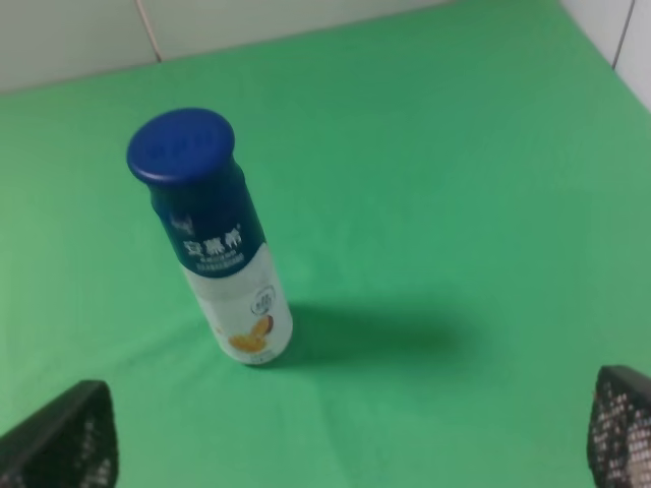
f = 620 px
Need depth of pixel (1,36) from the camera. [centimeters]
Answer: That's 60.6 centimeters.
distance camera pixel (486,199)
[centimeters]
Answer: 48.9 centimeters.
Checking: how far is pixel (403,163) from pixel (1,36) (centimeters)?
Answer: Around 41.1 centimeters.
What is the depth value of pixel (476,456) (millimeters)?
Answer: About 362 millimeters from the camera.
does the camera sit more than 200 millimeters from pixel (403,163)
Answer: yes
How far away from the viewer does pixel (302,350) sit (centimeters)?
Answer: Its depth is about 41.6 centimeters.
